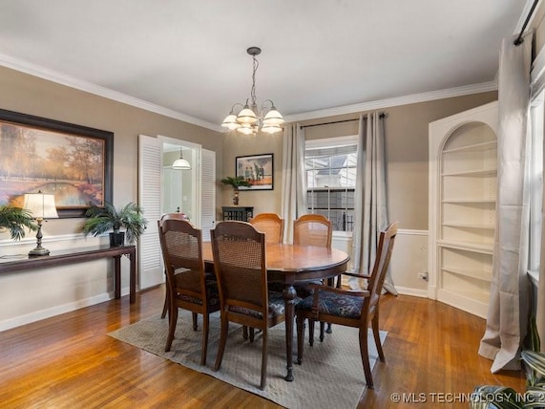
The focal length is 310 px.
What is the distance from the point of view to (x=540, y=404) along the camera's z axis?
80cm

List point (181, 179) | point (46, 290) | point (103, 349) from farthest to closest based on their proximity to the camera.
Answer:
point (181, 179)
point (46, 290)
point (103, 349)

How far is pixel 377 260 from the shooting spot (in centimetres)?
208

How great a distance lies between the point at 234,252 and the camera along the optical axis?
205cm

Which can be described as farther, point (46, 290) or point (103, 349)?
point (46, 290)

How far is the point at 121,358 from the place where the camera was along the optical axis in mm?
2342

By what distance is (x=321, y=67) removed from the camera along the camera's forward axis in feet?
10.5

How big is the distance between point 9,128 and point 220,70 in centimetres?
213

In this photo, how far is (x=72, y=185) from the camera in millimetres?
3387

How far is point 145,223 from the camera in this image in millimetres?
3823

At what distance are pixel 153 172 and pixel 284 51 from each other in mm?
2543

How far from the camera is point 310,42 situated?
106 inches

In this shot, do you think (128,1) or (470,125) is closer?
(128,1)

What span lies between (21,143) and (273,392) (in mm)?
3239

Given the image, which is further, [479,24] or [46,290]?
[46,290]

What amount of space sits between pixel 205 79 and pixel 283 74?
88 cm

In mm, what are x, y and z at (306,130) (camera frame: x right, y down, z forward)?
(532, -1161, 4851)

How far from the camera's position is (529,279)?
2378 mm

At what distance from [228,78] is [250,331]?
104 inches

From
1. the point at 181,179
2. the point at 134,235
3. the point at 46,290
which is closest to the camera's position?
the point at 46,290

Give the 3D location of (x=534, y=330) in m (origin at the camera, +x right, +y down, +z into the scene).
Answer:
(1.22, 0.59, 1.49)

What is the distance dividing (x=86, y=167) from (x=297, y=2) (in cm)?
290

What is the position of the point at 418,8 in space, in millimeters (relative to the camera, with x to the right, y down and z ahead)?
(1045, -1409, 2256)
